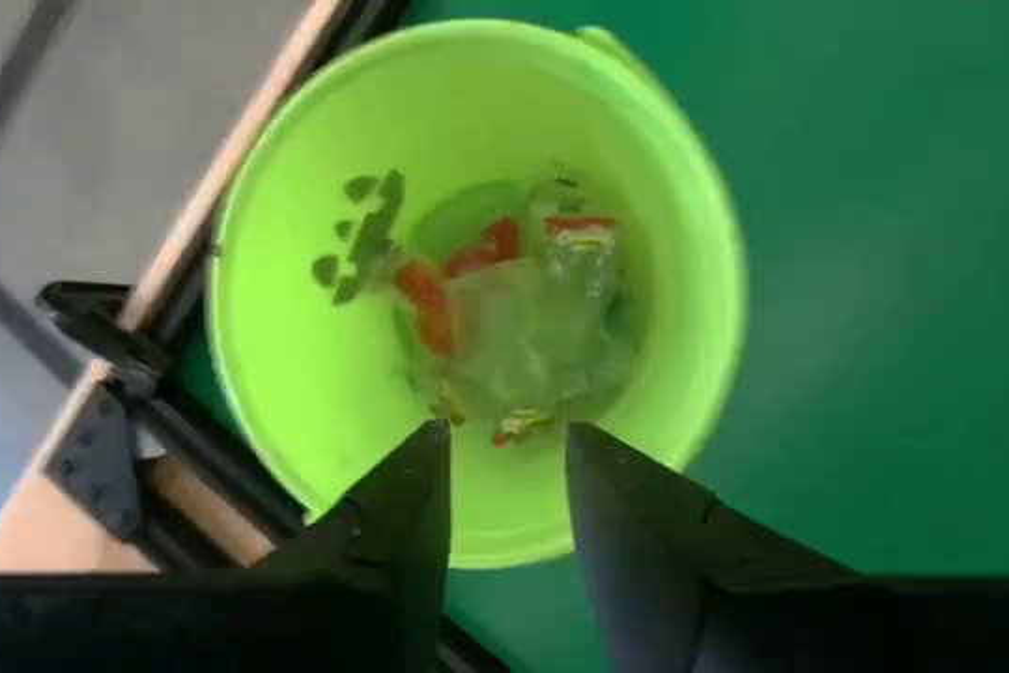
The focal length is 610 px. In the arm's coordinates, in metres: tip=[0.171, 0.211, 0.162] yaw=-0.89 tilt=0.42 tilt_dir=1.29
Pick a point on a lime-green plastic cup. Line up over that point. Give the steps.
Lime-green plastic cup: at (464, 103)
Going straight down, the gripper lands at: (563, 390)
Offset right in the image ≈ -0.029 m
Offset up in the image ≈ 0.097 m
Image right, in the arm's axes = (cos(yaw), sin(yaw)) = (cos(-0.89), sin(-0.89)) = (0.629, -0.777)
Image up, in the arm's axes = (-sin(yaw), cos(yaw)) = (0.777, 0.629)
Move = offset right × image right + offset up × image up = -0.029 × (0.629, -0.777) + 0.097 × (0.777, 0.629) = (0.057, 0.084) m
Goal = tip + move = (0.171, 0.211) + (0.057, 0.084) = (0.228, 0.295) m
Length of the move = √(0.057² + 0.084²) = 0.102 m
Already lined up (within 0.02 m)? 0.102 ≥ 0.02, so no
